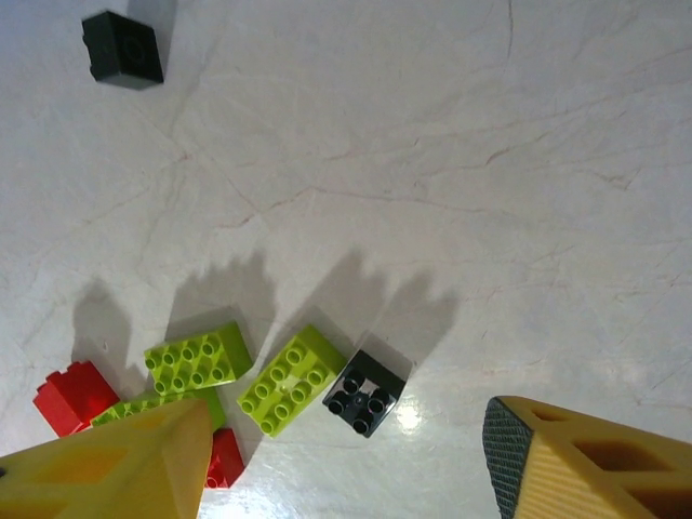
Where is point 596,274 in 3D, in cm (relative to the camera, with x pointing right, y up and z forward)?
(11.5, -0.6, 19.0)

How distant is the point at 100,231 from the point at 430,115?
0.231m

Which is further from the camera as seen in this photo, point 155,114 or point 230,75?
point 155,114

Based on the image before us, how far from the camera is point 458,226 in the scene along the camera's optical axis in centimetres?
20.7

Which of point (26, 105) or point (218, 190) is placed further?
point (26, 105)

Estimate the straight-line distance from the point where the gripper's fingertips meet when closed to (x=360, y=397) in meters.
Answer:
0.138

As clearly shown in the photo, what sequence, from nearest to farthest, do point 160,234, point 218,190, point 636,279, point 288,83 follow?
point 636,279
point 288,83
point 218,190
point 160,234

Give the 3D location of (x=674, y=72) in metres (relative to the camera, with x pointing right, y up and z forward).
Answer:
(0.132, 0.074, 0.167)

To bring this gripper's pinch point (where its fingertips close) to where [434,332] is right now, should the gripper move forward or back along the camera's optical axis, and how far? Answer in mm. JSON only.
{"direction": "forward", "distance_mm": 130}

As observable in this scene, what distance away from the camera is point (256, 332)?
0.857 ft

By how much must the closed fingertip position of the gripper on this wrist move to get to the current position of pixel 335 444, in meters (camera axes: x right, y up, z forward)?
(-0.005, -0.077, 0.166)

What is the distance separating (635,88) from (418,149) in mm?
91

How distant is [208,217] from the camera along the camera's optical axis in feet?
0.842

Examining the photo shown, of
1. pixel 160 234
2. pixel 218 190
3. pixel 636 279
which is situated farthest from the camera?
pixel 160 234

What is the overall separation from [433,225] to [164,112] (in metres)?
0.172

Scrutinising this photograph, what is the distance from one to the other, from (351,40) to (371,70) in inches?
0.70

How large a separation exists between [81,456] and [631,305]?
210 millimetres

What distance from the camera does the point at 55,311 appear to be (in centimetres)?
32.2

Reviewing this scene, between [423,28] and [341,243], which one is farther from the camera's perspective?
[341,243]

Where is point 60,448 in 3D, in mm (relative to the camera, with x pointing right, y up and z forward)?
(-46, -30, 68)

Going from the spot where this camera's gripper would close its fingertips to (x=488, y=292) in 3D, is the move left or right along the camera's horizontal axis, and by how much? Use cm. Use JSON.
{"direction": "right", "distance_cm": 7.1}

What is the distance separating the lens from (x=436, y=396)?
0.229m

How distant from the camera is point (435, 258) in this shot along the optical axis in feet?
0.703

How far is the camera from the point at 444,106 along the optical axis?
198 millimetres

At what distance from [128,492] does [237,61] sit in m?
0.223

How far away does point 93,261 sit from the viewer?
29.8cm

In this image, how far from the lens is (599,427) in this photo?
0.241 ft
